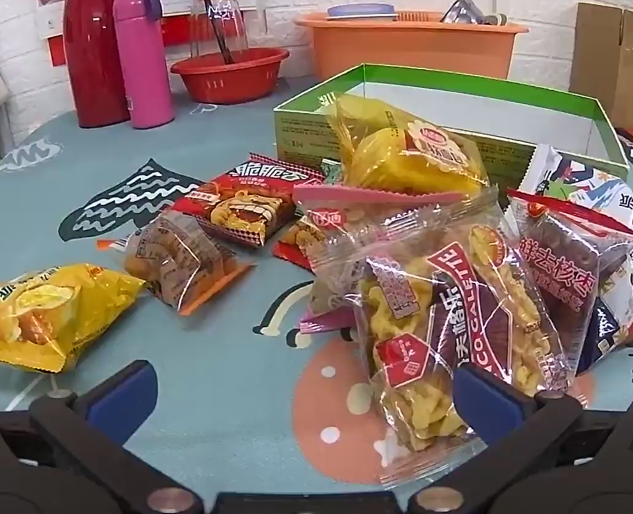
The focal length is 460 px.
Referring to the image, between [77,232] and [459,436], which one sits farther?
[77,232]

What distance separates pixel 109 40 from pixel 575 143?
2.024 feet

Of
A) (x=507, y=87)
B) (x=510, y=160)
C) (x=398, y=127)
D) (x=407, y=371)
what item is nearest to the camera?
(x=407, y=371)

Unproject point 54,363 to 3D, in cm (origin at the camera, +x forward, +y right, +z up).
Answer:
(17.5, -11.6, -4.7)

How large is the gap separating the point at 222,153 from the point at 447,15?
33.6 cm

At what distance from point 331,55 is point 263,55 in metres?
0.196

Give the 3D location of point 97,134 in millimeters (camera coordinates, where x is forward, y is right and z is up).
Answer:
(571, -306, 172)

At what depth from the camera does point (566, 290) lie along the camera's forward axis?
0.640 feet

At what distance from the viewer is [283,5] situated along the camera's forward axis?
26.97 inches

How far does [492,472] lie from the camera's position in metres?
0.065

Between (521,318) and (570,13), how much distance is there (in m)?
0.876

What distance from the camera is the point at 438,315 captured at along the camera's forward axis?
179 mm

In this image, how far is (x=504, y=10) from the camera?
2.371ft

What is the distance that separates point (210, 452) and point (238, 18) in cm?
62.4

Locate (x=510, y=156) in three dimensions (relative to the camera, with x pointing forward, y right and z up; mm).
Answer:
(285, 131, 68)

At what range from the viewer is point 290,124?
34.7 cm

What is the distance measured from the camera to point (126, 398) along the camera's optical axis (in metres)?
0.108

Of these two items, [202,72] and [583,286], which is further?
[202,72]

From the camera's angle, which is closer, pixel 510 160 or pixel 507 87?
pixel 510 160

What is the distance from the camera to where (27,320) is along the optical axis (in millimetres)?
182

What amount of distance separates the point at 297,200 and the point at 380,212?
0.127 ft

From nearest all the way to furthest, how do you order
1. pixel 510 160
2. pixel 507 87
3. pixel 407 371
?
1. pixel 407 371
2. pixel 510 160
3. pixel 507 87

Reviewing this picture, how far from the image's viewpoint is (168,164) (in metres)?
0.448
